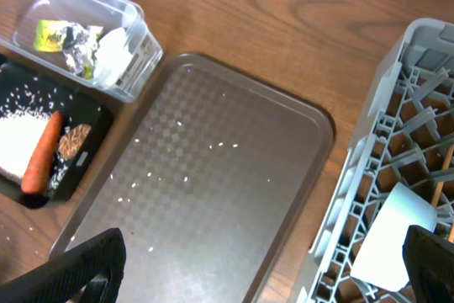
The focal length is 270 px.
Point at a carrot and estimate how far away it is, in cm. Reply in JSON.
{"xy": [40, 163], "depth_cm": 41.9}
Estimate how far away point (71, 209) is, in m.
0.42
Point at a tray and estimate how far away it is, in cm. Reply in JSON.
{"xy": [210, 181], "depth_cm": 41.0}
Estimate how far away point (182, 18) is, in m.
0.48
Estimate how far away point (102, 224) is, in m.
0.41
